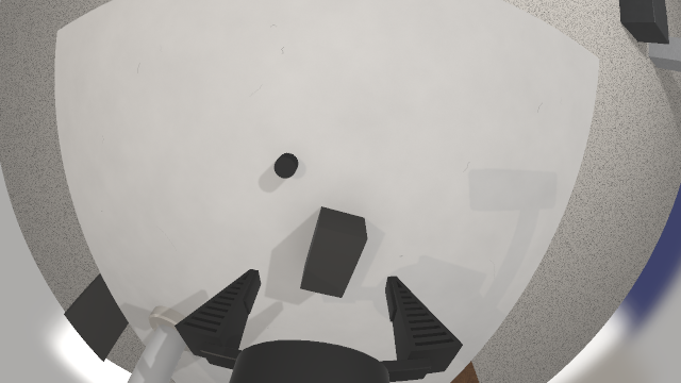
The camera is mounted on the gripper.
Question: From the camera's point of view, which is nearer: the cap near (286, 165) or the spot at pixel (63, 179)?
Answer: cap near (286, 165)

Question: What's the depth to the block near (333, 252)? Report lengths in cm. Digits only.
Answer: 18.1

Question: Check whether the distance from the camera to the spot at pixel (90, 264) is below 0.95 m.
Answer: nope

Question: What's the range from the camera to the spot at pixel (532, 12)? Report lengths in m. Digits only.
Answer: 0.710

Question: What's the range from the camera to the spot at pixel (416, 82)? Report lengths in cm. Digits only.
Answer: 16.1

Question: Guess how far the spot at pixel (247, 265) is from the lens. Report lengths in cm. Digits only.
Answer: 22.8

